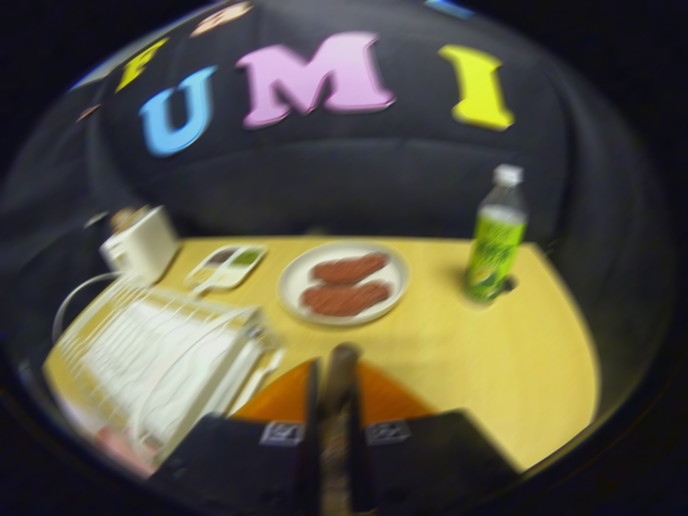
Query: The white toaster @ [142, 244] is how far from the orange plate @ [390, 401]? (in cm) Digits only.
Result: 58.2
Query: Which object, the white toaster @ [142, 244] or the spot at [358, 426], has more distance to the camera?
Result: white toaster @ [142, 244]
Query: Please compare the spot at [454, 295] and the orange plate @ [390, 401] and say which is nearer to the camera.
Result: orange plate @ [390, 401]
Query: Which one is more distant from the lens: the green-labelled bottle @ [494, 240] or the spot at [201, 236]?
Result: spot at [201, 236]
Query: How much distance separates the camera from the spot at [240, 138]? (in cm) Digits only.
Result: 46.4
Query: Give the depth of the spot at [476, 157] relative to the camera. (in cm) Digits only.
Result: 42.1
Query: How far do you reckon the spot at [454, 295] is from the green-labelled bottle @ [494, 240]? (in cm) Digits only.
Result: 11.6
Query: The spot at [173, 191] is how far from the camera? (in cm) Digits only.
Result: 57.9
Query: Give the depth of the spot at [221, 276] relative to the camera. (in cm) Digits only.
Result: 40.0
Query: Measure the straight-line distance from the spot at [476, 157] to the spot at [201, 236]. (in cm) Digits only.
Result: 82.8
